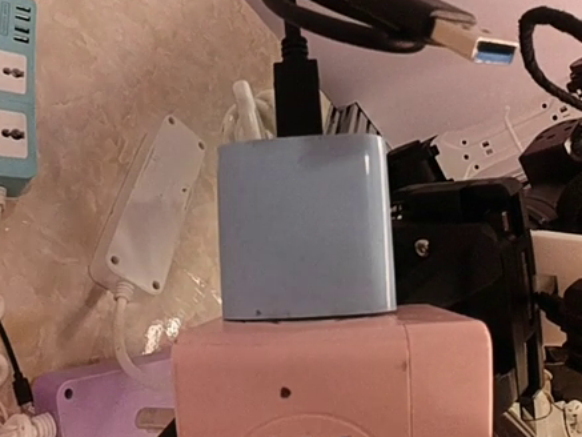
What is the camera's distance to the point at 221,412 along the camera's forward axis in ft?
0.255

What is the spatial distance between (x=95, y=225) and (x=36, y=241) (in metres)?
0.052

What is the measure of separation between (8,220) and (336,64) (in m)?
0.613

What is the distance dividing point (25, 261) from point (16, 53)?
0.147 m

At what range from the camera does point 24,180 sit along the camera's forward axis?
273 millimetres

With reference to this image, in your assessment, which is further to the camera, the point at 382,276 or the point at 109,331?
the point at 109,331

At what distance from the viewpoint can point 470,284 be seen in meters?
0.166

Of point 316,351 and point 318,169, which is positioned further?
point 318,169

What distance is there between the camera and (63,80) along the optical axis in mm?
351

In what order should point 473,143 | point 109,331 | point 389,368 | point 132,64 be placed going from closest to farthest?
1. point 389,368
2. point 109,331
3. point 132,64
4. point 473,143

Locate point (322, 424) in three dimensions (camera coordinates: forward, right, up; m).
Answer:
(0.076, 0.005, -0.036)

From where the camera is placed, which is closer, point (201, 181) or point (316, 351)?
point (316, 351)

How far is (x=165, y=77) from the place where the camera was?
0.454 m

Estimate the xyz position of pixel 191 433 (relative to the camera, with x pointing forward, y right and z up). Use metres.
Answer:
(0.078, -0.018, -0.039)

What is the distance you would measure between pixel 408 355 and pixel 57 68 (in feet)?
1.240

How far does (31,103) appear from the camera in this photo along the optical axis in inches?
11.32

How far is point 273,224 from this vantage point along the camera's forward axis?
98 mm

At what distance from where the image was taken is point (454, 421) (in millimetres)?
75

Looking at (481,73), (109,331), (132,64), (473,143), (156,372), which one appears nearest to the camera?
(156,372)

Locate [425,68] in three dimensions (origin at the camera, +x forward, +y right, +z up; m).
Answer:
(0.746, 0.225, 0.253)

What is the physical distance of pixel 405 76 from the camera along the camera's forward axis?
0.765m

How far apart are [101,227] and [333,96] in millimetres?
562

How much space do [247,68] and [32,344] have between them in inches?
16.84
